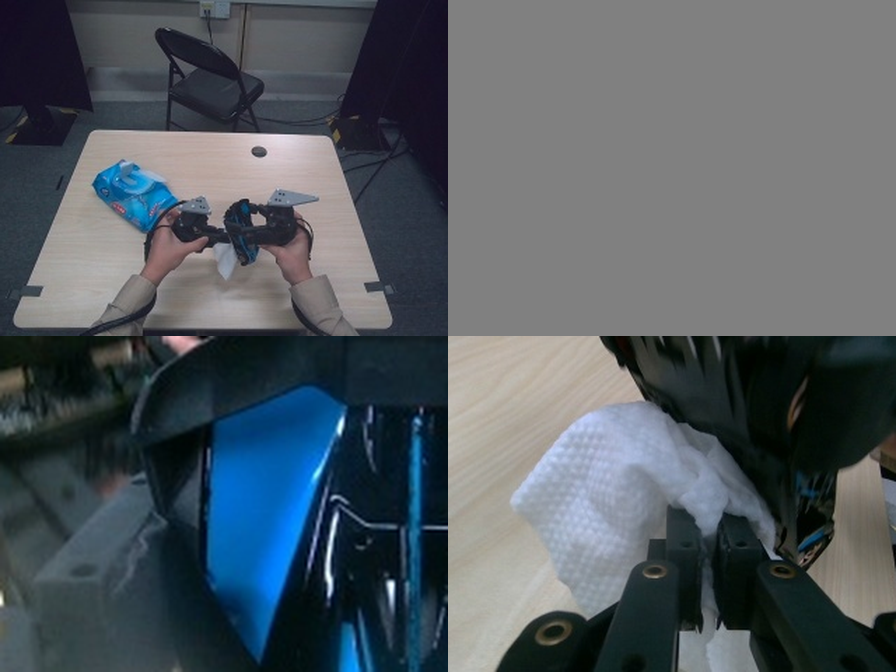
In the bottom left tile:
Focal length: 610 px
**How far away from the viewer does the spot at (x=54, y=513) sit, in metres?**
It's 0.137 metres away.

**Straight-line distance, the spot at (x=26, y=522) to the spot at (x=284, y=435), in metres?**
About 0.079 metres apart.

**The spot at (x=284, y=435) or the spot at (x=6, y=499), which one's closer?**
The spot at (x=284, y=435) is nearer.

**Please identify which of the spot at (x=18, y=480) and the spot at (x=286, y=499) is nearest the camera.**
The spot at (x=286, y=499), by the look of it.

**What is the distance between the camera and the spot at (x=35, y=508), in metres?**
Its depth is about 0.135 metres.

